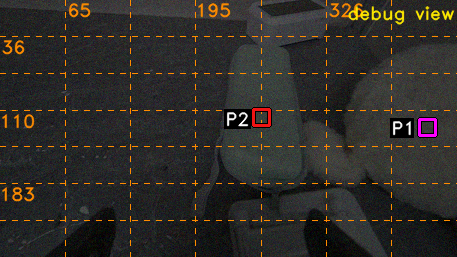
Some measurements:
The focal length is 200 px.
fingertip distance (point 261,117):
4.4 inches.
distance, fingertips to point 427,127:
6.3 inches.
